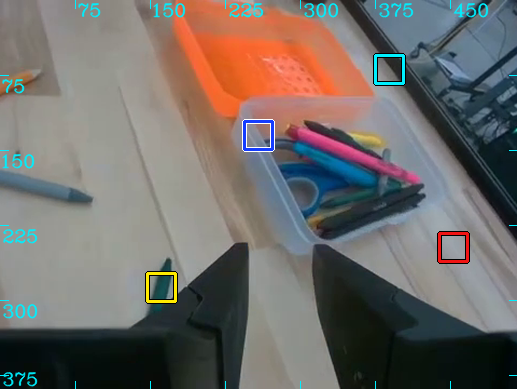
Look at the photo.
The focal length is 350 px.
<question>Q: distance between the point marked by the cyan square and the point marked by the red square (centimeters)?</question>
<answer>about 31.6 cm</answer>
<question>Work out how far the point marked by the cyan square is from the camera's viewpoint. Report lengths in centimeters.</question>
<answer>about 56.7 cm</answer>
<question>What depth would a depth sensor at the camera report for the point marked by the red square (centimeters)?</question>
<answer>about 38.4 cm</answer>
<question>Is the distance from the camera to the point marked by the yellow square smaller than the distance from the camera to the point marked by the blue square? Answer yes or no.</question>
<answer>yes</answer>
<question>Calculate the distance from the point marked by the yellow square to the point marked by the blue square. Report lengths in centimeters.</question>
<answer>about 12.9 cm</answer>
